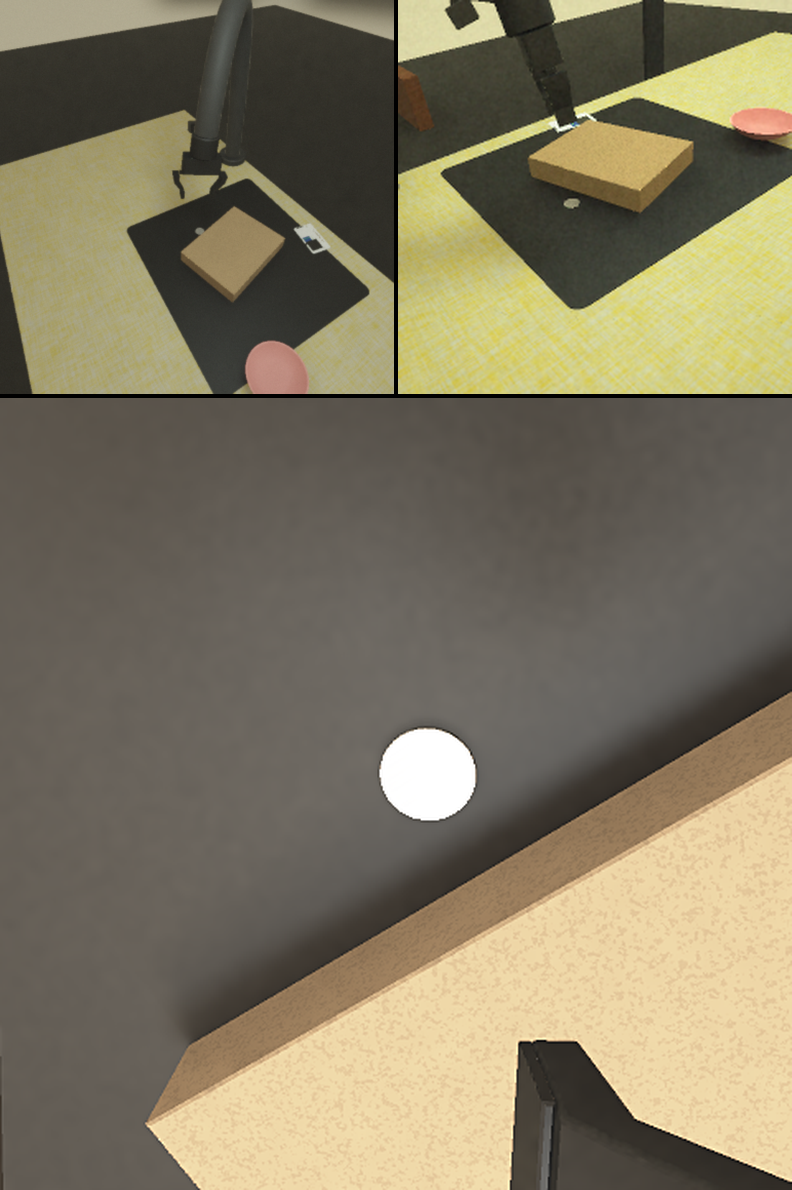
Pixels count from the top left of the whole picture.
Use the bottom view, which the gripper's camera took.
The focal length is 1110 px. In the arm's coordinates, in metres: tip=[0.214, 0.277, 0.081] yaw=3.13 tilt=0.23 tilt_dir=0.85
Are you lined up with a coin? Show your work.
Coin: at (427, 773)
Spot straight below the gripper: (391, 783)
Offset right in the image ≈ 0.009 m
Offset up in the image ≈ 0.004 m
Image right, in the arm's axes = (cos(yaw), sin(yaw)) = (cos(3.13), sin(3.13)) = (-1.000, 0.012)
Image up, in the arm's axes = (-sin(yaw), cos(yaw)) = (-0.012, -1.000)
Move = offset right · image right + offset up · image up = 0.009 · (-1.000, 0.012) + 0.004 · (-0.012, -1.000) = (-0.009, -0.004) m
Target = tip + move = (0.214, 0.277) + (-0.009, -0.004) = (0.205, 0.273) m
Length of the move = √((-0.009)² + (-0.004)²) = 0.010 m
Lined up (within 0.02 m)? 0.010 < 0.02, so yes
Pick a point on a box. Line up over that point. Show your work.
Box: at (708, 968)
Spot straight below the gripper: (391, 783)
Offset right in the image ≈ 0.071 m
Offset up in the image ≈ -0.022 m
Image right, in the arm's axes = (cos(yaw), sin(yaw)) = (cos(3.13), sin(3.13)) = (-1.000, 0.012)
Image up, in the arm's axes = (-sin(yaw), cos(yaw)) = (-0.012, -1.000)
Move = offset right · image right + offset up · image up = 0.071 · (-1.000, 0.012) + (-0.022) · (-0.012, -1.000) = (-0.071, 0.023) m
Target = tip + move = (0.214, 0.277) + (-0.071, 0.023) = (0.143, 0.300) m
Length of the move = √((-0.071)² + 0.023²) = 0.075 m
Lined up to begin with (within 0.02 m)? 0.075 ≥ 0.02, so no
